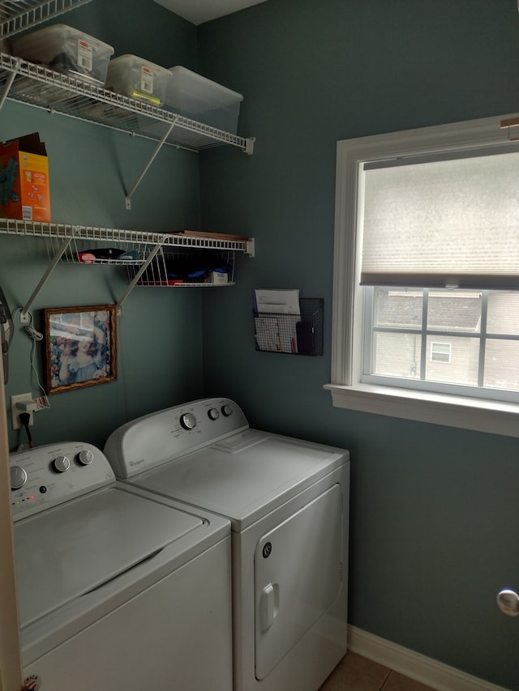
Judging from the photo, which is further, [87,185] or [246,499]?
[87,185]

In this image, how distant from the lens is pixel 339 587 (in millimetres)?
2109

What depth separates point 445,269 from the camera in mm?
1897

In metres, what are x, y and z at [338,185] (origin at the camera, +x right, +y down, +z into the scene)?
(0.31, -0.63, 2.07)

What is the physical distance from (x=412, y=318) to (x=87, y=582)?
148 centimetres

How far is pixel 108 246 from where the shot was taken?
2070mm

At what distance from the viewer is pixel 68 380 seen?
1943mm

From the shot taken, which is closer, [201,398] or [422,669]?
[422,669]

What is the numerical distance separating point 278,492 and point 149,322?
99cm

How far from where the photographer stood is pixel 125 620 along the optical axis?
1.21m

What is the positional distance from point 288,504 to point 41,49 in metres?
1.59

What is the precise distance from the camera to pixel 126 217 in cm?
214

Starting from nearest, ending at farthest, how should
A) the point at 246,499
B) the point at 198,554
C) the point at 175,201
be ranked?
the point at 198,554, the point at 246,499, the point at 175,201

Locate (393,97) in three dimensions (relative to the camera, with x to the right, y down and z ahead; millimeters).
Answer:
(495, -916, 1924)

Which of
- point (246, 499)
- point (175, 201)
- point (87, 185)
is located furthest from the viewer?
point (175, 201)

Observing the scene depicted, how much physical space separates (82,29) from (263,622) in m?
2.14

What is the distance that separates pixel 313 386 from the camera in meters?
2.26

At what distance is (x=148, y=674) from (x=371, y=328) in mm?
1452

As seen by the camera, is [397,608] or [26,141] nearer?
[26,141]

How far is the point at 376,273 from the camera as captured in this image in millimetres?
2039

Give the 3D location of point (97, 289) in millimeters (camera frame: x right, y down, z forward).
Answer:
(-634, -219, 2043)

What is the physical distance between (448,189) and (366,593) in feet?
5.44

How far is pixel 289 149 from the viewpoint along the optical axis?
2203mm
